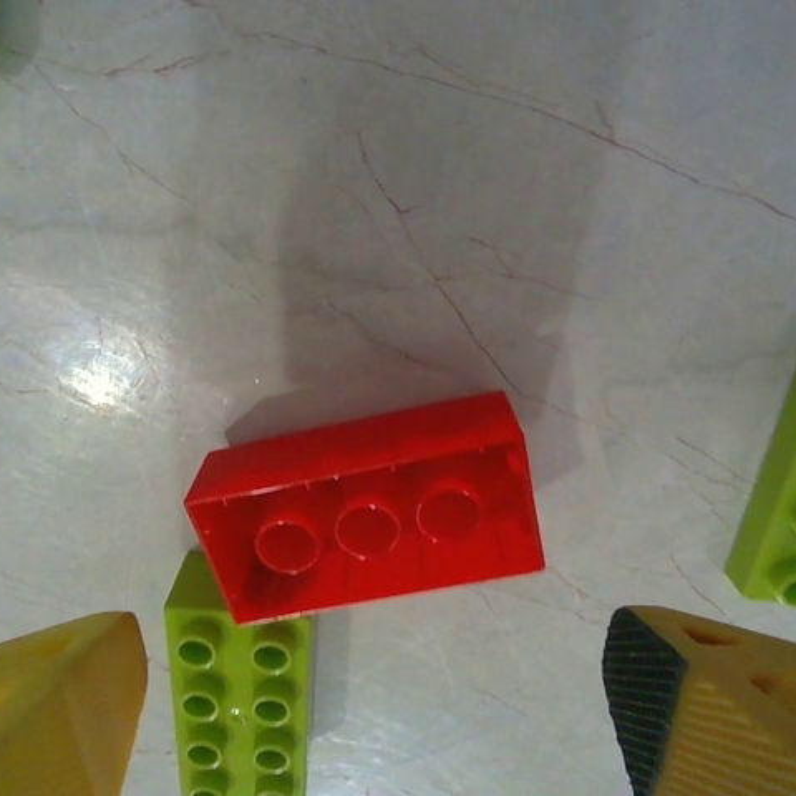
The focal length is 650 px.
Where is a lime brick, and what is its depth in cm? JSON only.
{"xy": [237, 695], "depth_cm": 14.7}
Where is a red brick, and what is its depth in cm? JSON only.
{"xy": [365, 523], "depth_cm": 12.5}
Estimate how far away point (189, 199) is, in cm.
12.1
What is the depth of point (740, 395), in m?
0.135
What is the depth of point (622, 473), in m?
0.144
